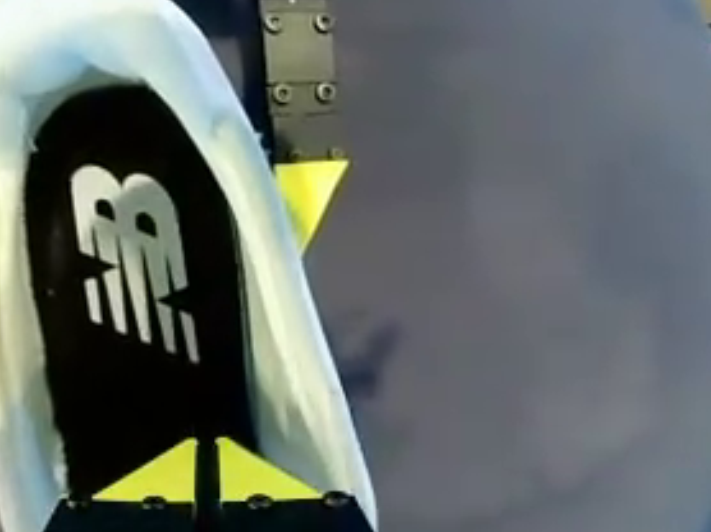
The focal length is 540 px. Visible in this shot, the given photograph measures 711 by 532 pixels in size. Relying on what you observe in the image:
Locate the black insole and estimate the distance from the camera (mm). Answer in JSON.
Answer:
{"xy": [139, 274], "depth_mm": 140}

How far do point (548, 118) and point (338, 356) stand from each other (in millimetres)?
142

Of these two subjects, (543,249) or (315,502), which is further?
(543,249)

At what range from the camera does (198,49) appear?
0.081m

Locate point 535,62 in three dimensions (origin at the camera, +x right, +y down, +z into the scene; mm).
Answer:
(90, -91, 234)

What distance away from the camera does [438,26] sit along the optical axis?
0.219m

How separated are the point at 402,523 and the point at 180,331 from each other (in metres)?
0.127

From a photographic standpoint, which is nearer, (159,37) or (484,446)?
(159,37)

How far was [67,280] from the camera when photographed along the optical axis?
0.437 ft

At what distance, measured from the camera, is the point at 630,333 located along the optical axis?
0.242m

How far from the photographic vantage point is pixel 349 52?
0.205 meters

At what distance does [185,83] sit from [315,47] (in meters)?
0.066

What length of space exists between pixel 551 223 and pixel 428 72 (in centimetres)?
8.3

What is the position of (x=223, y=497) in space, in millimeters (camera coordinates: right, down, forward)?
(-22, 43, 91)

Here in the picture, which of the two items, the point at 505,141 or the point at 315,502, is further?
the point at 505,141

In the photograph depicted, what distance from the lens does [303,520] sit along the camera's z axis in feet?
0.284

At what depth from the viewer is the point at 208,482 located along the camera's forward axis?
0.319 feet

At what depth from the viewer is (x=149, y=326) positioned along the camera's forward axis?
138mm
